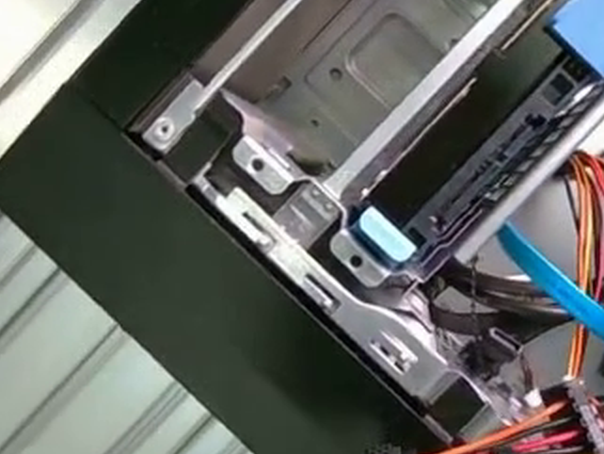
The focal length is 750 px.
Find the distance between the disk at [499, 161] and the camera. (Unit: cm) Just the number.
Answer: 20
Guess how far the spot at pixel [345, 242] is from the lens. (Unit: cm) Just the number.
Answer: 20
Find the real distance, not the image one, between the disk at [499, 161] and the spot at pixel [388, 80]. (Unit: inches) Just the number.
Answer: 6
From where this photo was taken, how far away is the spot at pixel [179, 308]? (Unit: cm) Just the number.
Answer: 19
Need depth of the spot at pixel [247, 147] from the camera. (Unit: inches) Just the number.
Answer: 8
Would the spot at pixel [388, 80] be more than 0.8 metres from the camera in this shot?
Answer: Nope.
